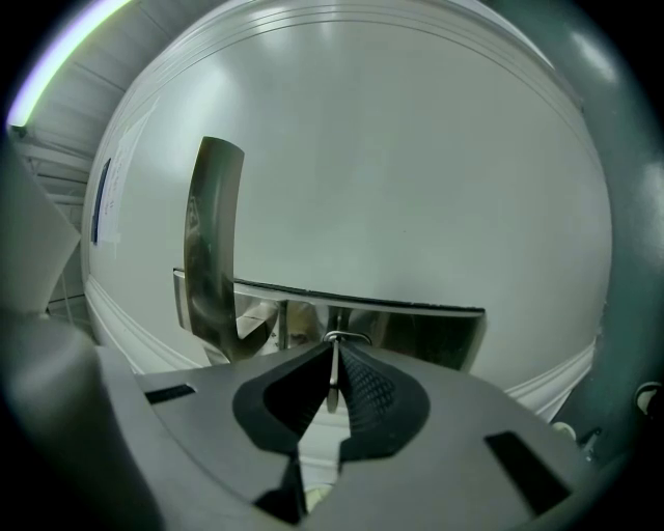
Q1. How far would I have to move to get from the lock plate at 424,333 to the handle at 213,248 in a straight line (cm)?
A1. 15.5 cm.

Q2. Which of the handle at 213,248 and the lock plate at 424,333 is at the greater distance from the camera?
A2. The lock plate.

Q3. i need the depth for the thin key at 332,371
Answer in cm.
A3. 10.3 cm.

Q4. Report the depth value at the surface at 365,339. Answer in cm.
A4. 12.5 cm.

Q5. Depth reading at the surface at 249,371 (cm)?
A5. 5.6 cm.

